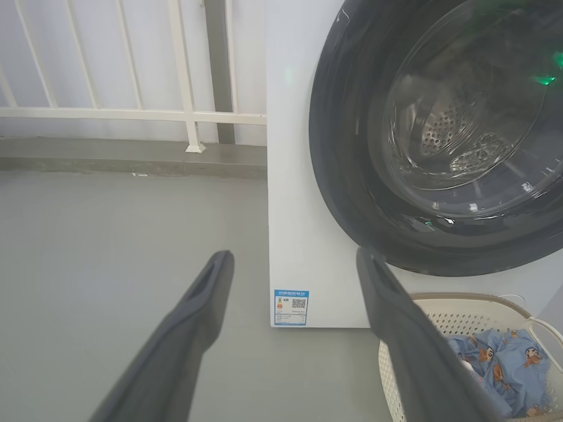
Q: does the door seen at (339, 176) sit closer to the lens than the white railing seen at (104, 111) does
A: Yes
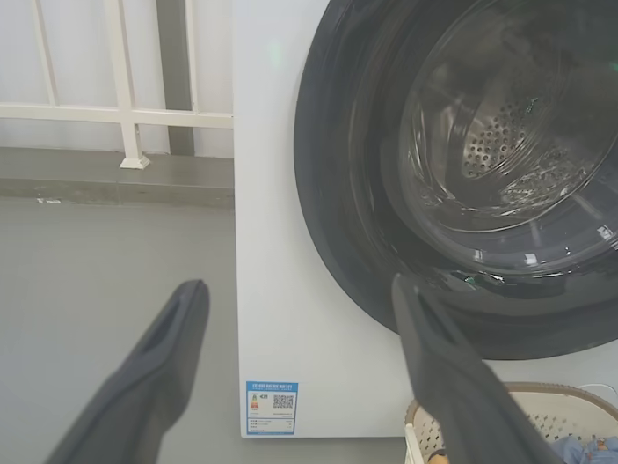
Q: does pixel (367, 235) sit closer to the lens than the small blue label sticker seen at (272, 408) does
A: Yes
